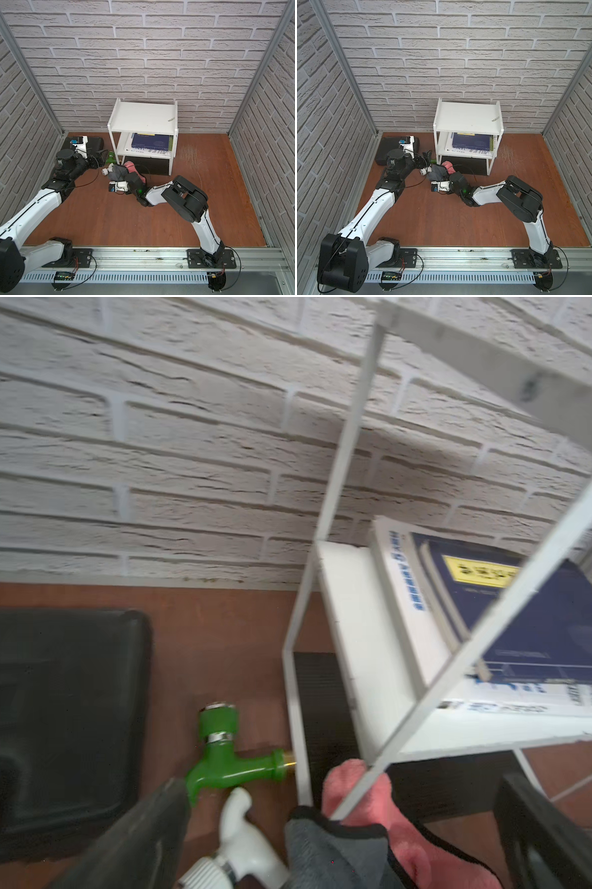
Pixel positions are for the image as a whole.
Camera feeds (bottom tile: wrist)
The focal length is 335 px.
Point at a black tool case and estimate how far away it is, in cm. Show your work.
Pixel: (4, 715)
Opposite edges: (12, 607), (12, 860)
Size in the image = 860 - 607 = 253 px
True size: about 17.8 cm
Depth = focal length * true size / size in the image = 335 * 17.8 / 253 = 23.6 cm
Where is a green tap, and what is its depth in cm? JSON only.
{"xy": [230, 765], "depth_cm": 29.8}
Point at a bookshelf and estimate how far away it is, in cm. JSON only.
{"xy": [366, 643], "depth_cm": 24.4}
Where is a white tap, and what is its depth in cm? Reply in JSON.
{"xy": [244, 840], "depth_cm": 26.4}
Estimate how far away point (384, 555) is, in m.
0.300
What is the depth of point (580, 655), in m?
0.254
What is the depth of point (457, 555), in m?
0.298
